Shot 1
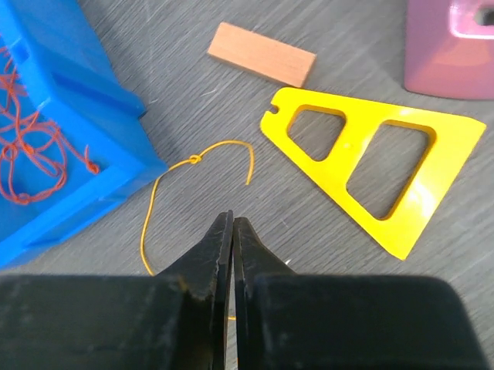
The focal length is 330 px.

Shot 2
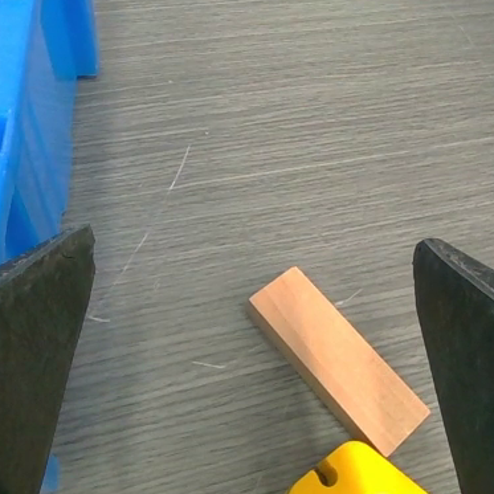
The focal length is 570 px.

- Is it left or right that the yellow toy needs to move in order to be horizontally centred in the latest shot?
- left
